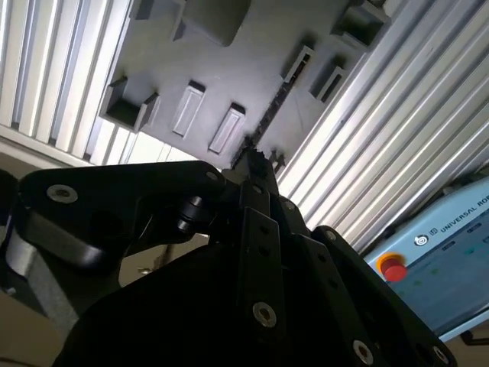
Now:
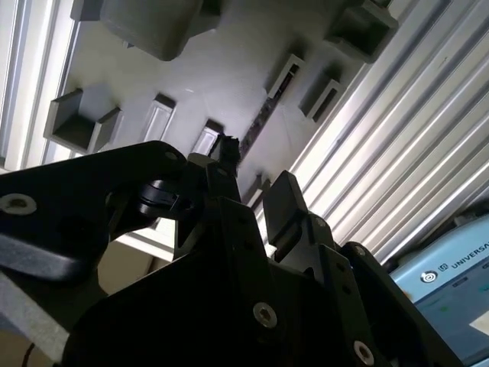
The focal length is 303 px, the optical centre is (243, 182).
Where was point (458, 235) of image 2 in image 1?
[445, 203]
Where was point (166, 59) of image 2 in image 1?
[225, 45]
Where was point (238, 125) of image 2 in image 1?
[257, 107]
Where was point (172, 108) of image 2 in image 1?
[203, 92]
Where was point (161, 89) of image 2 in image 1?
[193, 77]
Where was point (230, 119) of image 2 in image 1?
[251, 102]
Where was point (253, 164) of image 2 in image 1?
[269, 141]
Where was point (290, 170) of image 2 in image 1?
[301, 146]
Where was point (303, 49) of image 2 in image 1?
[313, 41]
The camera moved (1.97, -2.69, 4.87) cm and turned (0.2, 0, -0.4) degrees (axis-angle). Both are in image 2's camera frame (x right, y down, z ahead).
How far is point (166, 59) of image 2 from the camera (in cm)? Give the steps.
Same point in image 1: (225, 45)
Lens distortion: small
Corrected for the turn = (225, 45) rotated by (-0.2, 0, 0.4) degrees = (226, 46)
Shift in x = 226 - 166 = 60 px
Pixels from centre = 226 - 243 = -17 px
Depth = (focal length * move right - pixels from centre * move ahead) / shift = (303 * 1.97 - (-17) * 4.87) / 60 = (596.91 - (-82.79)) / 60 = 679.7 / 60 = 11.3 cm
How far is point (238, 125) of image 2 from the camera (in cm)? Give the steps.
Same point in image 1: (257, 107)
Lens distortion: small
Corrected for the turn = (257, 107) rotated by (-0.2, 0, 0.4) degrees = (258, 108)
Shift in x = 258 - 238 = 20 px
Pixels from centre = 258 - 243 = 15 px
Depth = (focal length * move right - pixels from centre * move ahead) / shift = (303 * 1.97 - 15 * 4.87) / 20 = (596.91 - 73.05) / 20 = 523.86 / 20 = 26.2 cm
